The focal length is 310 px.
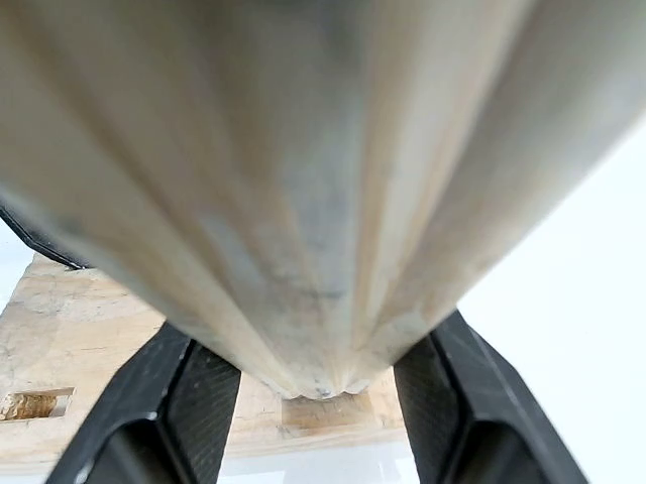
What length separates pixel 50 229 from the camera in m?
0.158
